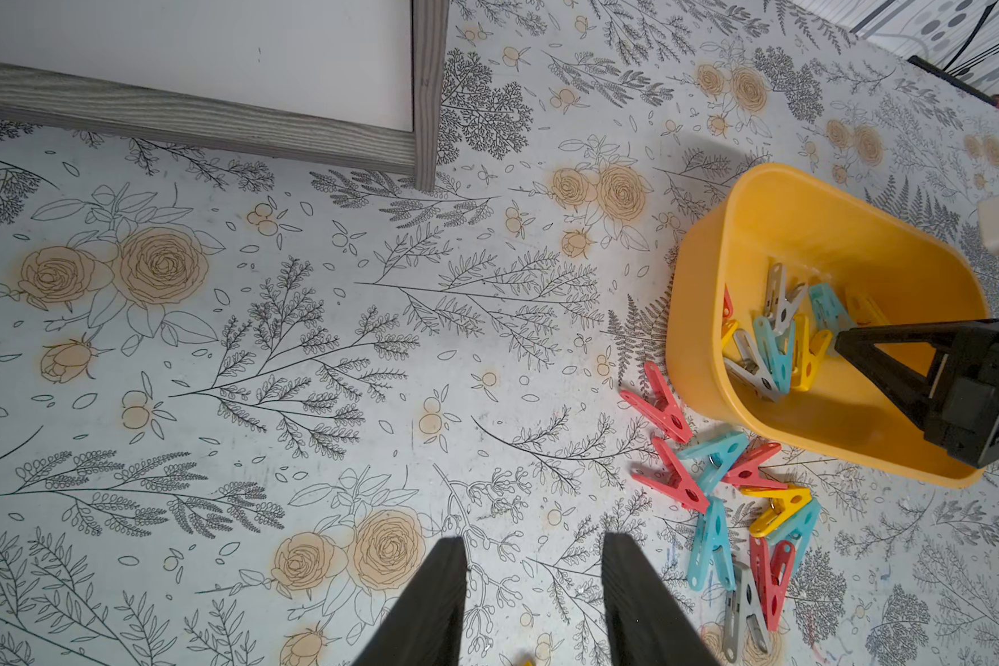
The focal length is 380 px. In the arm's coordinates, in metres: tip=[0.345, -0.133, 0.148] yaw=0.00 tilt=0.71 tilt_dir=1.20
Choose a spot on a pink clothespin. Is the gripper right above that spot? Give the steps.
Pink clothespin: pixel (743, 475)
Going straight down, the gripper lands at: (459, 468)
Offset right in the image ≈ 0.198 m
Offset up in the image ≈ -0.013 m
Image right, in the arm's axes = (cos(yaw), sin(yaw)) = (cos(0.00), sin(0.00)) = (1.000, 0.000)
Image up, in the arm's axes = (-sin(yaw), cos(yaw)) = (0.000, 1.000)
Move = offset right × image right + offset up × image up = 0.198 × (1.000, 0.000) + (-0.013) × (0.000, 1.000) = (0.198, -0.013) m
Target = tip + move = (0.345, -0.133) + (0.198, -0.013) = (0.543, -0.146) m
Length of the move = √(0.198² + (-0.013)²) = 0.198 m
Lined up (within 0.02 m)? 0.198 ≥ 0.02, so no
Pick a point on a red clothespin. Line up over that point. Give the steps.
Red clothespin: pixel (664, 413)
Going straight down, the gripper lands at: (459, 468)
Offset right in the image ≈ 0.132 m
Offset up in the image ≈ 0.027 m
Image right, in the arm's axes = (cos(yaw), sin(yaw)) = (cos(0.00), sin(0.00)) = (1.000, 0.000)
Image up, in the arm's axes = (-sin(yaw), cos(yaw)) = (0.000, 1.000)
Move = offset right × image right + offset up × image up = 0.132 × (1.000, 0.000) + 0.027 × (0.000, 1.000) = (0.132, 0.027) m
Target = tip + move = (0.345, -0.133) + (0.132, 0.027) = (0.477, -0.106) m
Length of the move = √(0.132² + 0.027²) = 0.135 m
Already lined up (within 0.02 m)? 0.135 ≥ 0.02, so no
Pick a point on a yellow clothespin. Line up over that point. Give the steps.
Yellow clothespin: pixel (788, 500)
Going straight down, the gripper lands at: (459, 468)
Offset right in the image ≈ 0.231 m
Offset up in the image ≈ -0.031 m
Image right, in the arm's axes = (cos(yaw), sin(yaw)) = (cos(0.00), sin(0.00)) = (1.000, 0.000)
Image up, in the arm's axes = (-sin(yaw), cos(yaw)) = (0.000, 1.000)
Move = offset right × image right + offset up × image up = 0.231 × (1.000, 0.000) + (-0.031) × (0.000, 1.000) = (0.231, -0.031) m
Target = tip + move = (0.345, -0.133) + (0.231, -0.031) = (0.576, -0.164) m
Length of the move = √(0.231² + (-0.031)²) = 0.233 m
Already lined up (within 0.02 m)? 0.233 ≥ 0.02, so no
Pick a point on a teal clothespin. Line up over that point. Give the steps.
Teal clothespin: pixel (712, 531)
Going straight down, the gripper lands at: (459, 468)
Offset right in the image ≈ 0.165 m
Offset up in the image ≈ -0.044 m
Image right, in the arm's axes = (cos(yaw), sin(yaw)) = (cos(0.00), sin(0.00)) = (1.000, 0.000)
Image up, in the arm's axes = (-sin(yaw), cos(yaw)) = (0.000, 1.000)
Move = offset right × image right + offset up × image up = 0.165 × (1.000, 0.000) + (-0.044) × (0.000, 1.000) = (0.165, -0.044) m
Target = tip + move = (0.345, -0.133) + (0.165, -0.044) = (0.510, -0.177) m
Length of the move = √(0.165² + (-0.044)²) = 0.171 m
Already lined up (within 0.02 m)? 0.171 ≥ 0.02, so no
